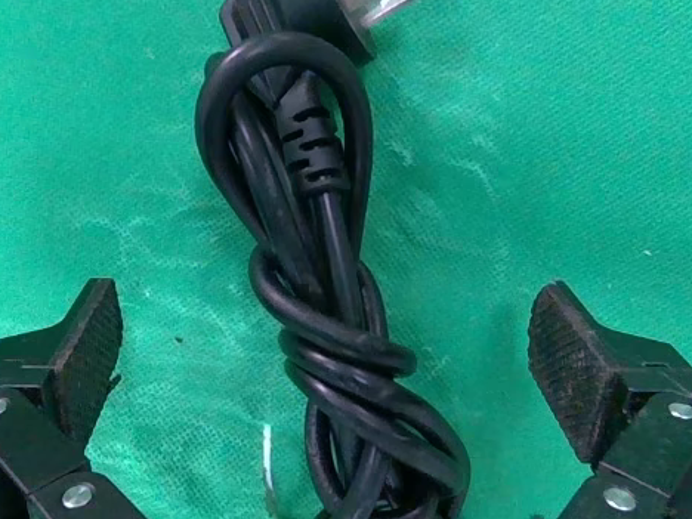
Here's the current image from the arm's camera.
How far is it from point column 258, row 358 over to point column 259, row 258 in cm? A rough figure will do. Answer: About 4 centimetres apart.
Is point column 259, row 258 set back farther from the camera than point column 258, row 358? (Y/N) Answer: N.
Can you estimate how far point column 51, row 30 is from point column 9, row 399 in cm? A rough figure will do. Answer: My estimate is 10 centimetres.
